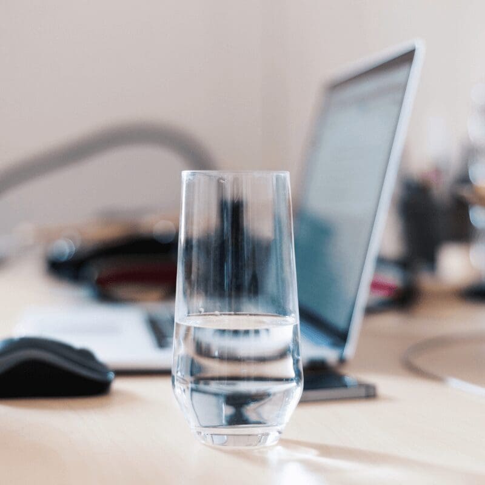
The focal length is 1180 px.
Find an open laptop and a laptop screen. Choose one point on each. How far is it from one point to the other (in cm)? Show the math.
Open laptop: at (319, 227), depth: about 93.3 cm
Laptop screen: at (346, 190), depth: about 87.4 cm
Gap in the image plane: about 3.1 cm
Depth gap = 93.3 - 87.4 = 5.9 cm
Straight-line distance = sqrt(gap in the image plane^2 + depth gap^2) = sqrt(3.1^2 + 5.9^2) = 6.7 cm
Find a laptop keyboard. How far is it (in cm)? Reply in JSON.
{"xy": [162, 327], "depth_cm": 93.2}
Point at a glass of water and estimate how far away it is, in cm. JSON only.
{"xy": [235, 307], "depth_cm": 63.2}
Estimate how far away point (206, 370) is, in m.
0.626
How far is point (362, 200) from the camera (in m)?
0.824
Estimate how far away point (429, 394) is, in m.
0.748
